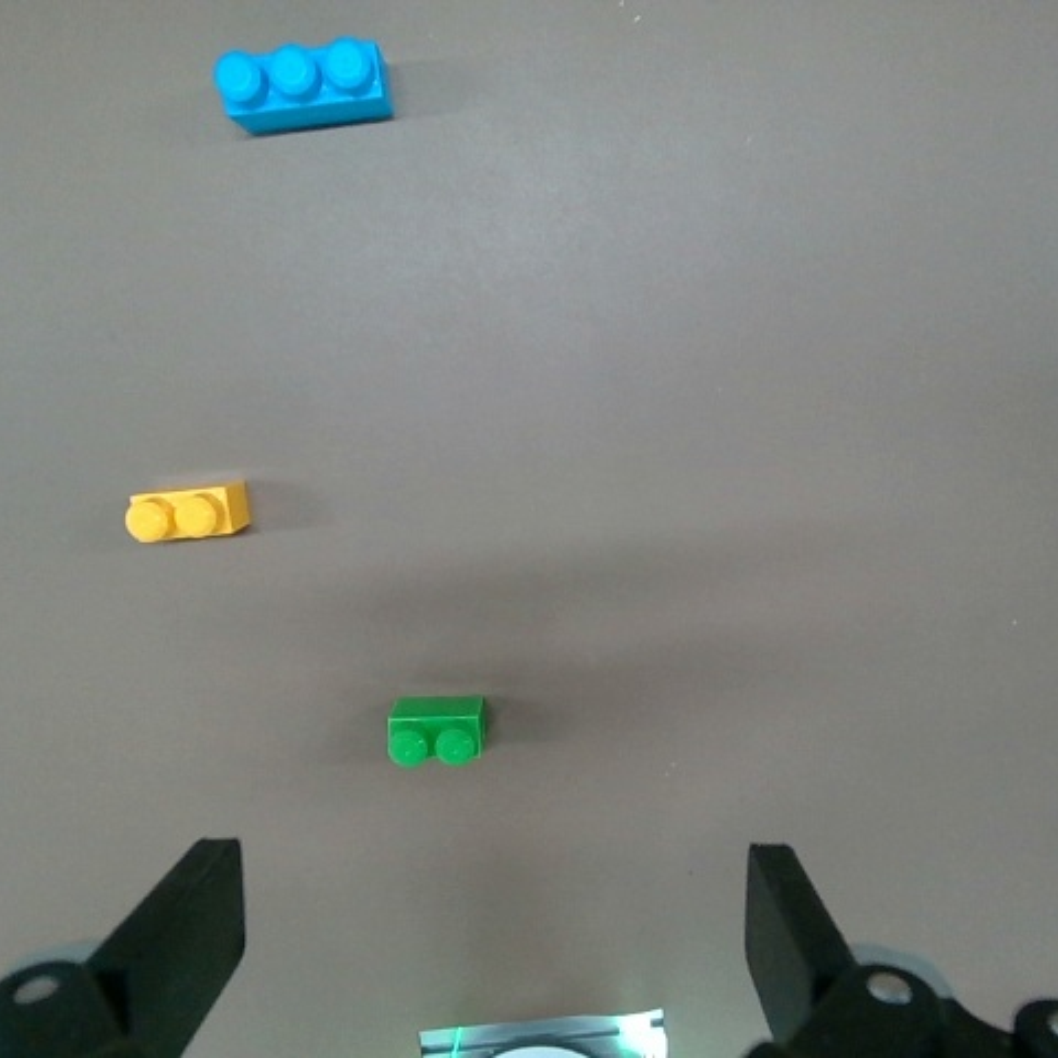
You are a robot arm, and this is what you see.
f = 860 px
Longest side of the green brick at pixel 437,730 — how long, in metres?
0.066
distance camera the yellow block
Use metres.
0.534
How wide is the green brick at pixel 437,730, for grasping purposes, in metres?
0.045
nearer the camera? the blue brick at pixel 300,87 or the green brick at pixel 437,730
blue brick
